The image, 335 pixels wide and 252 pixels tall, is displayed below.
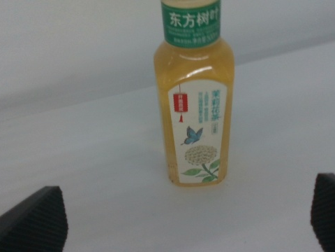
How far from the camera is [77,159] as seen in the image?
0.359 metres

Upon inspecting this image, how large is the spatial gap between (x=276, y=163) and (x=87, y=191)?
0.650 ft

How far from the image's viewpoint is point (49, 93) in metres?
0.467

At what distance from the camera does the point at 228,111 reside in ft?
0.826

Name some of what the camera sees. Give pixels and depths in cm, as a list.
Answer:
- yellow-drink bottle (196, 119): 24.9 cm

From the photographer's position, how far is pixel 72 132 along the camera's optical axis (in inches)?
15.46

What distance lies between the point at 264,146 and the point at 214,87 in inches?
5.82

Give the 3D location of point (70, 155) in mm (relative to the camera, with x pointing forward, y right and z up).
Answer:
(365, -110, -34)

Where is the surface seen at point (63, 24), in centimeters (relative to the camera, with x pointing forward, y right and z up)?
(41.0, -13.2, 12.9)

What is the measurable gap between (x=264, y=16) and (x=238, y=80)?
0.376 feet

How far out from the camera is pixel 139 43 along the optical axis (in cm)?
45.2

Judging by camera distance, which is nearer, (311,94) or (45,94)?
(311,94)

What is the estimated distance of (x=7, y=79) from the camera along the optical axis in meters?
0.438

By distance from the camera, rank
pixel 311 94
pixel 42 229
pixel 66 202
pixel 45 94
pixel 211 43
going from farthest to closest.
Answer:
1. pixel 45 94
2. pixel 311 94
3. pixel 66 202
4. pixel 211 43
5. pixel 42 229

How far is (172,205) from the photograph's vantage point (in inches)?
11.97

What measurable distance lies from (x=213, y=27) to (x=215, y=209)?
0.166 metres

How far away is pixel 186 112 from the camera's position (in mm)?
245

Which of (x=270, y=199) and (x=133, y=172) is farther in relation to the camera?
(x=133, y=172)
